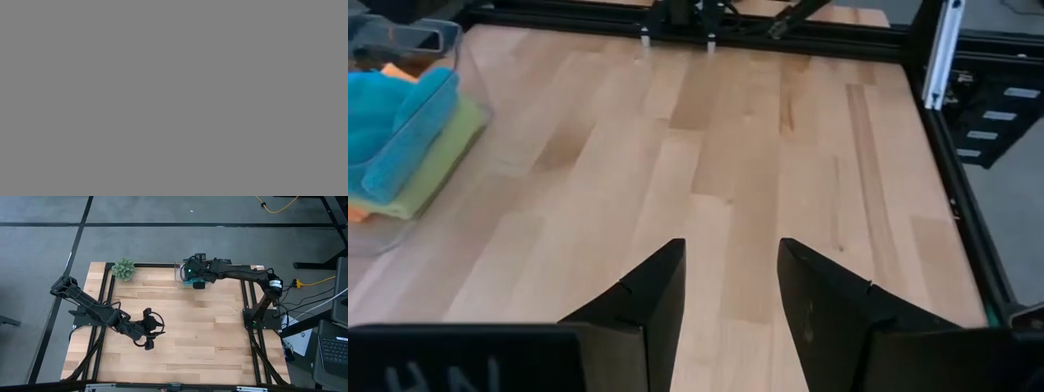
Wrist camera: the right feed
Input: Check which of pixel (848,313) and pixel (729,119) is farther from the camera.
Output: Pixel (729,119).
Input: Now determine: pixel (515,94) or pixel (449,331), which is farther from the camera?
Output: Pixel (515,94).
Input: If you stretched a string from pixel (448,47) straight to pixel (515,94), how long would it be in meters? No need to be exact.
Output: About 0.10 m.
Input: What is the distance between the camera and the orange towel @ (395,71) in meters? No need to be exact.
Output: About 0.40 m.
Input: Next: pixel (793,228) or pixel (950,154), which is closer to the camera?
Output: Pixel (793,228).
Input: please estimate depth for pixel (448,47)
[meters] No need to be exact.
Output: About 0.39 m.
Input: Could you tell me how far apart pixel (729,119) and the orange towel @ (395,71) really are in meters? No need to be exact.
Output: About 0.39 m.
